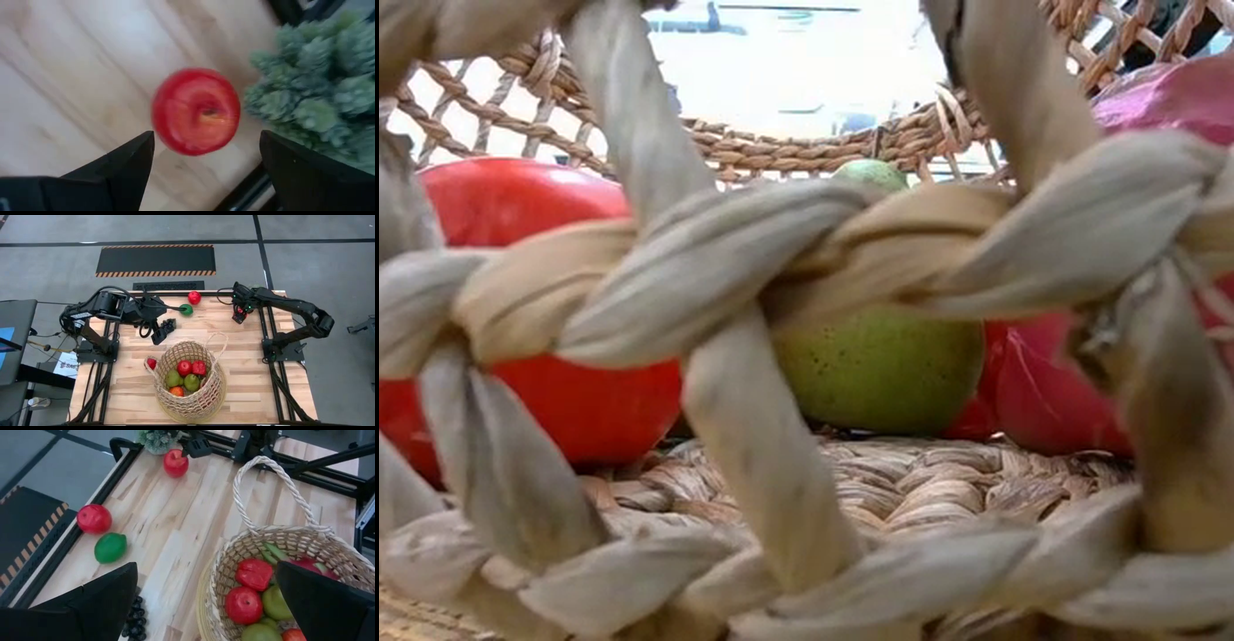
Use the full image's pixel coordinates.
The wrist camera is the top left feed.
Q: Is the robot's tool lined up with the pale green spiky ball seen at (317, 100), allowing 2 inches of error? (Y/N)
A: N
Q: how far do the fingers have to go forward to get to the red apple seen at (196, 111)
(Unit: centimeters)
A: 4.6 centimeters
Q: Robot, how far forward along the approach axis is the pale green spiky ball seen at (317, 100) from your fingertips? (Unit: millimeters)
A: 20 millimeters
